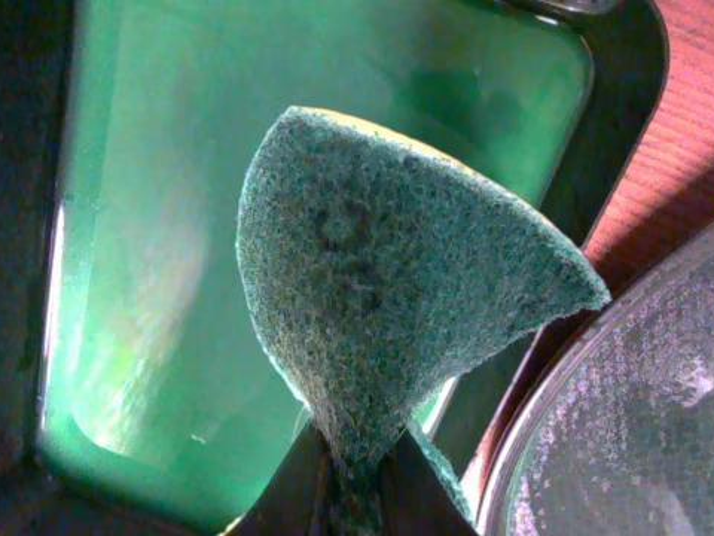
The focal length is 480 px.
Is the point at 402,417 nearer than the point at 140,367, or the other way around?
the point at 402,417

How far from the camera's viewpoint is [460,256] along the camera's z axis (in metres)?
0.077

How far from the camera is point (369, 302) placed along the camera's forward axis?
7.5 cm

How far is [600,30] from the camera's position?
0.477 ft

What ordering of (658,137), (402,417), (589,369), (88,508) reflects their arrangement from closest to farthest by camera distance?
1. (402,417)
2. (658,137)
3. (589,369)
4. (88,508)

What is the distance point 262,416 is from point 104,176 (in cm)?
12.1

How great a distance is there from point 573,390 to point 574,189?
85 millimetres

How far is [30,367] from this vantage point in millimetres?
212

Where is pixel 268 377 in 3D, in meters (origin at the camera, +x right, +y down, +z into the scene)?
(-0.038, 0.047, 0.210)

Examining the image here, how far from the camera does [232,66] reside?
169 mm

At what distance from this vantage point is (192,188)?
0.186 metres

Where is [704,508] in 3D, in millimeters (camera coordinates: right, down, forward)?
(145, 100, 199)

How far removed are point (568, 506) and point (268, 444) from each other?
13.6cm

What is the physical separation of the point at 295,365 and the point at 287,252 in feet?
0.061

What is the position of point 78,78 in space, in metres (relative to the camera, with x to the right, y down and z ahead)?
(-0.103, -0.070, 0.176)

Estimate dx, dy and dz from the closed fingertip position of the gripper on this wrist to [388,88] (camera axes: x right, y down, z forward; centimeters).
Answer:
(1.2, -9.5, 6.9)

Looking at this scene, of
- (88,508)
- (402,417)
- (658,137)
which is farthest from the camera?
(88,508)

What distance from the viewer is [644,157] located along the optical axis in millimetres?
163

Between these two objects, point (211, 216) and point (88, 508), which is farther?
point (88, 508)

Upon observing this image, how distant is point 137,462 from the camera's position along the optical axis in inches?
9.29

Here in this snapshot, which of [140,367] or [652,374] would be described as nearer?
[652,374]

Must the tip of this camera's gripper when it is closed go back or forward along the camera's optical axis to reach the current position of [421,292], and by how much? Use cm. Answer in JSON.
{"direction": "back", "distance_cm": 1.9}

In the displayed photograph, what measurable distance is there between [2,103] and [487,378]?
0.186 metres

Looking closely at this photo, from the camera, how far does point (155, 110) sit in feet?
0.584

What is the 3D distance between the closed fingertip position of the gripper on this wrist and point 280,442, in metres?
0.138

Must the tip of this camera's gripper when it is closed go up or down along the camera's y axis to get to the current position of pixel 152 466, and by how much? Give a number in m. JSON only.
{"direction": "down", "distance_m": 0.064}

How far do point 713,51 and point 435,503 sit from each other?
16.7 centimetres
